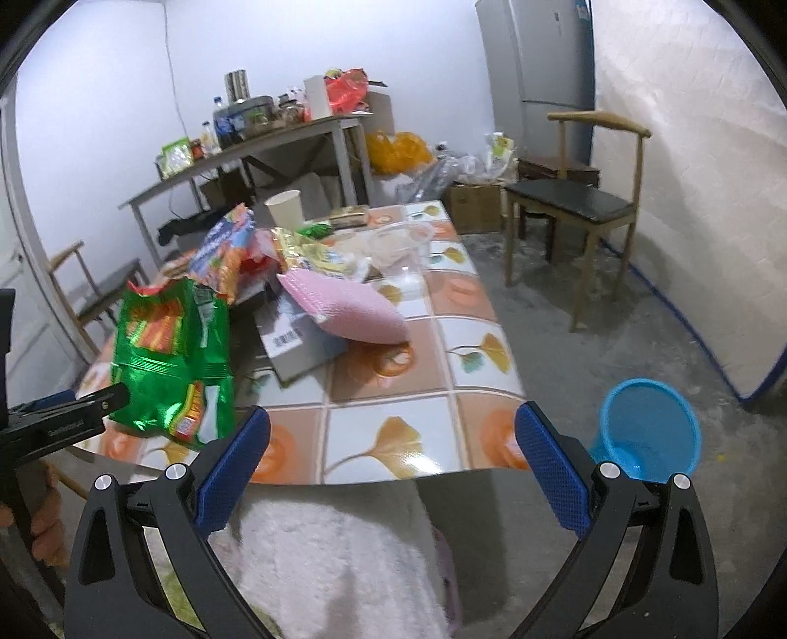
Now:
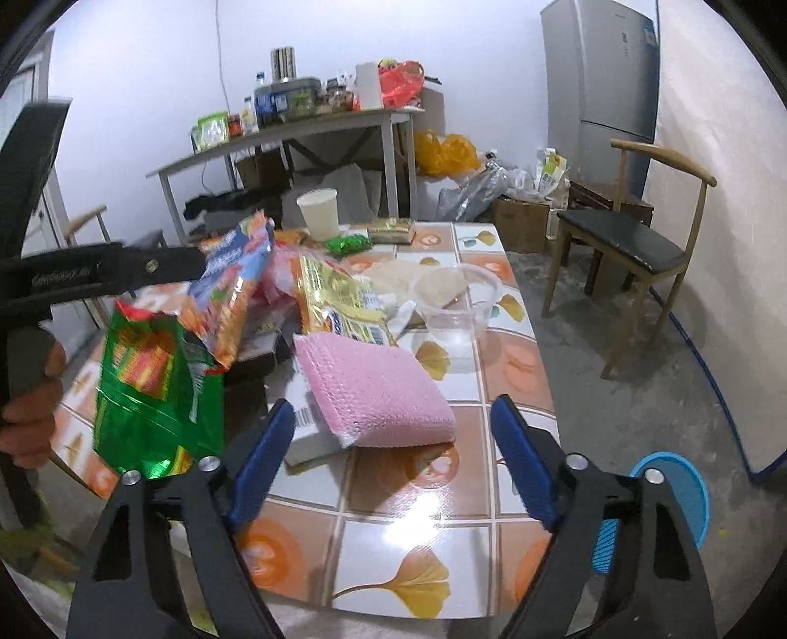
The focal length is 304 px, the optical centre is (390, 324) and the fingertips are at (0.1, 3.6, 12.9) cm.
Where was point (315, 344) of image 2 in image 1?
[294, 275]
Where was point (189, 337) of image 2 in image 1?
[198, 286]
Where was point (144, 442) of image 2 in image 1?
[158, 393]
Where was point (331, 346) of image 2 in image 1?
[307, 276]
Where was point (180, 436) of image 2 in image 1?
[190, 377]
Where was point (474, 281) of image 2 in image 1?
[420, 239]
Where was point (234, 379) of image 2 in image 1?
[234, 317]
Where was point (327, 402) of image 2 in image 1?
[306, 303]
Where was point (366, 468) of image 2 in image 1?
[342, 371]
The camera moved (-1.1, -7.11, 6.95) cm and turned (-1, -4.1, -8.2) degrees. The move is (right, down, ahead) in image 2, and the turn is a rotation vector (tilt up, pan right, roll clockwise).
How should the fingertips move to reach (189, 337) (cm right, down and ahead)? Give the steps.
Same point in image 1: (198, 286)
Lens distortion: too large to triangulate
Depth by eye: about 17.4 cm
Right of the camera: about -13.7 cm
Down from the camera: about 0.9 cm
Offset = (right, down, depth) - fingertips = (-13.7, 0.9, 17.4) - (0.1, 3.6, 12.9) = (-13.8, -2.7, 4.5) cm
Between the fingers? no
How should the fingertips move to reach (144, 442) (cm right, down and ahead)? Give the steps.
Same point in image 1: (158, 393)
Lens distortion: too large to triangulate
Depth by eye: about 18.5 cm
Right of the camera: about -21.5 cm
Down from the camera: about 10.3 cm
Offset = (right, down, depth) - fingertips = (-21.5, 10.3, 18.5) - (0.1, 3.6, 12.9) = (-21.6, 6.7, 5.6) cm
Between the fingers? no
